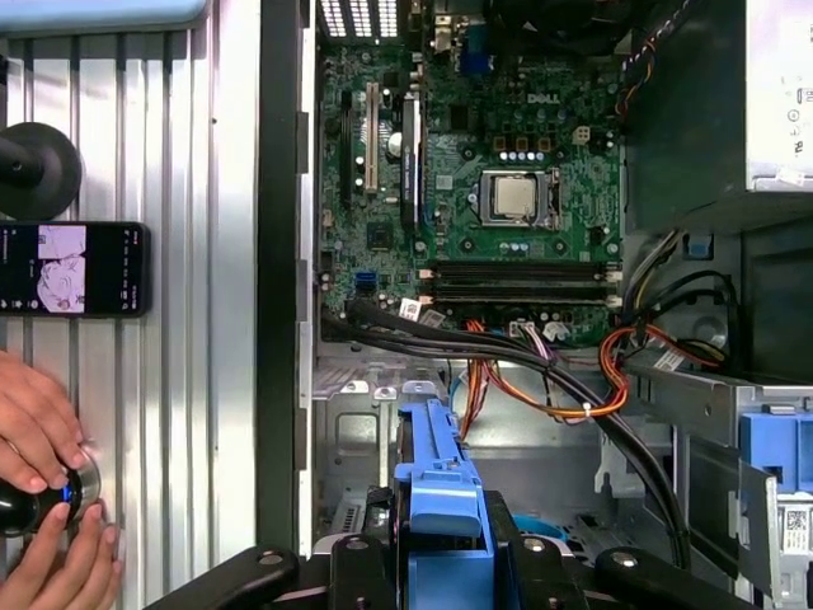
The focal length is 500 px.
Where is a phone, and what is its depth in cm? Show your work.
Pixel: (64, 270)
Edge pixels: (74, 317), (75, 223)
Size in pixels = sqrt((75 - 74)^2 + (317 - 223)^2) = 94 px
True size ≈ 7.8 cm
Depth = focal length * true size / size in pixels = 500 * 7.8 / 94 = 41.5 cm
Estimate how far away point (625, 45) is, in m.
0.383
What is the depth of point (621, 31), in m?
0.330
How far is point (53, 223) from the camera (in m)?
0.413
